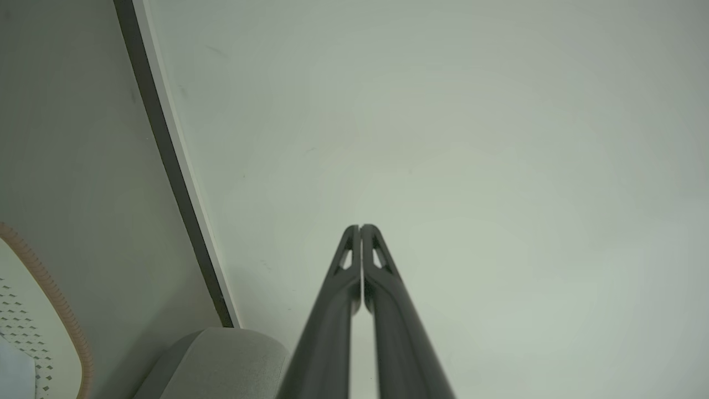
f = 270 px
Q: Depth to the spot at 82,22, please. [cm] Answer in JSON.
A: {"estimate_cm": 43.9}
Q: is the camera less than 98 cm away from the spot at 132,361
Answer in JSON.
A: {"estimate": true}
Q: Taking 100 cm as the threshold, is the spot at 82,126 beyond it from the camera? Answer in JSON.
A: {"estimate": false}
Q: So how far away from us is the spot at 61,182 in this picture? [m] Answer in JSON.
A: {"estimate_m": 0.425}
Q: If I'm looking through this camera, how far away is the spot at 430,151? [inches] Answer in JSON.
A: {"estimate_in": 24.7}
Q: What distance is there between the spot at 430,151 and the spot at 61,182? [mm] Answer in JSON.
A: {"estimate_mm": 703}
